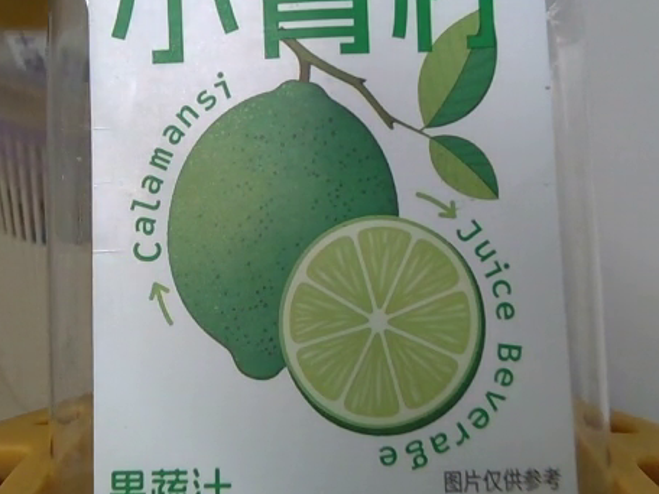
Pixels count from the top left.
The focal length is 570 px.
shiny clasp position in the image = no shiny clasp in this image
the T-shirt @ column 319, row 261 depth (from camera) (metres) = no T-shirt visible
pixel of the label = column 324, row 223
